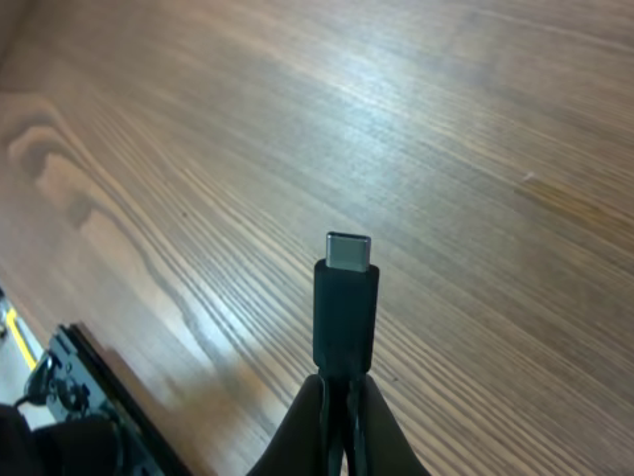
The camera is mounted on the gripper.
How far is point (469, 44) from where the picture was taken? approx. 31.3 centimeters
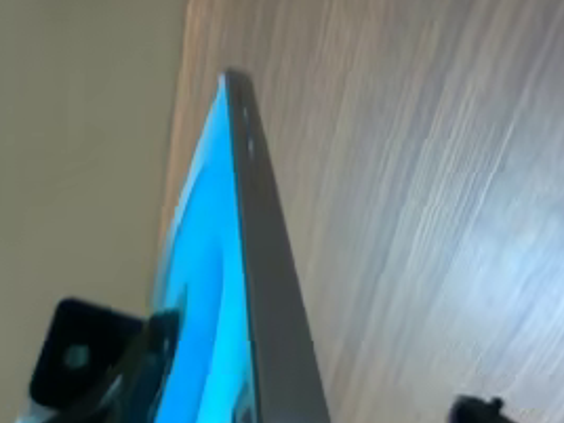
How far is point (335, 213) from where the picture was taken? approx. 51.5 centimeters
